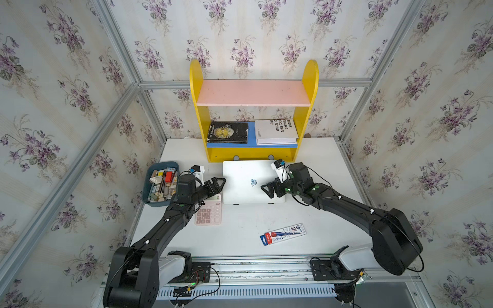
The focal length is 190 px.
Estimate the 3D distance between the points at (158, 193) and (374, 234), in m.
0.90
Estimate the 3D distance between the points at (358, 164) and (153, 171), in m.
1.19
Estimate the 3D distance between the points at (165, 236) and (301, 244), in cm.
59.3
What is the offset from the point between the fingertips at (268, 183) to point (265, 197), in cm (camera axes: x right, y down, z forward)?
-0.9, 7.1, 3.1
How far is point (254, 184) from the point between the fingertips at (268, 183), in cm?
8.8
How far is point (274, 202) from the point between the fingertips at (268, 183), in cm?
13.8
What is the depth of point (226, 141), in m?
1.00
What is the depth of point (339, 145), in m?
1.23
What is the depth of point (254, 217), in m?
0.89
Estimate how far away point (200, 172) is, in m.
0.79
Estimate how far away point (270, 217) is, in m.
0.90
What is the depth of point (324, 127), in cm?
123.0
